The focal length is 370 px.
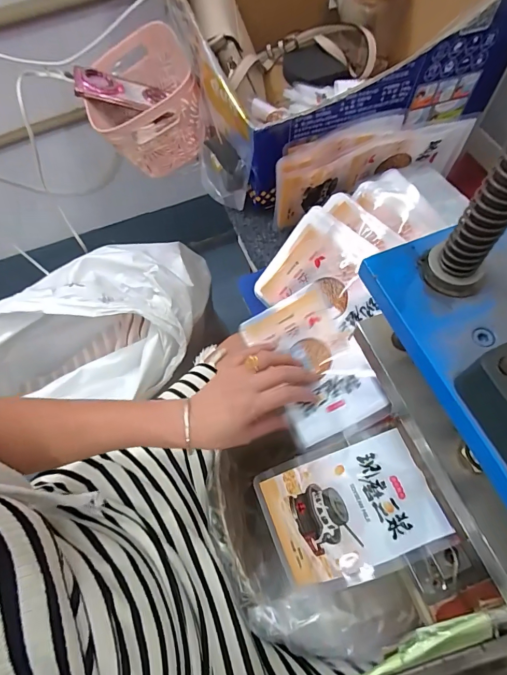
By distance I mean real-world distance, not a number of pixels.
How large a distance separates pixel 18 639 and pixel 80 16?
39.82 inches

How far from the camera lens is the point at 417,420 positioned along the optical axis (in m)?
0.261

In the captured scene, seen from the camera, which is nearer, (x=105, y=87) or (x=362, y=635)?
(x=362, y=635)

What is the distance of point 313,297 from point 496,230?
0.266 meters

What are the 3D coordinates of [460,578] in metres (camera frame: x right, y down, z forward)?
(0.189, 0.220, 0.337)

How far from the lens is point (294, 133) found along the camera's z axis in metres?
0.447

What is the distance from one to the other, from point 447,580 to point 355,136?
0.488m

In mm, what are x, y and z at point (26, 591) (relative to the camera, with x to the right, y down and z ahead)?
(-121, 135, 197)

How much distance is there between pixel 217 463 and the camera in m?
0.497

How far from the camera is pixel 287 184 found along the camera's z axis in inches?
17.74

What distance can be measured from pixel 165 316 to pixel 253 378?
34.4 cm

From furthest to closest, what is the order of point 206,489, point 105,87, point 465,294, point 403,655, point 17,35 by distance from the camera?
point 17,35
point 105,87
point 206,489
point 403,655
point 465,294

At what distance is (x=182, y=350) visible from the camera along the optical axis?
2.322 feet

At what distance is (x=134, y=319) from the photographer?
2.520 feet

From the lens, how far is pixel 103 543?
1.191ft

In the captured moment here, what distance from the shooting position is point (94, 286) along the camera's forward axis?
66.2 cm

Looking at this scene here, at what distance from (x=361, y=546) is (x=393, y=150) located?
44.7cm

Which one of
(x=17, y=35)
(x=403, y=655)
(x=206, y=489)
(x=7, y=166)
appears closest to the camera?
(x=403, y=655)

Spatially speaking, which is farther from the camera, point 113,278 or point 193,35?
point 113,278

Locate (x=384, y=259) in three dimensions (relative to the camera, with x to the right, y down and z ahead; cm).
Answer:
(7.5, -4.4, 21.3)

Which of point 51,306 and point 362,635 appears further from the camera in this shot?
point 51,306

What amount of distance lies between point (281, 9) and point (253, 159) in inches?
17.45

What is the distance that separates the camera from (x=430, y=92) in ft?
1.548
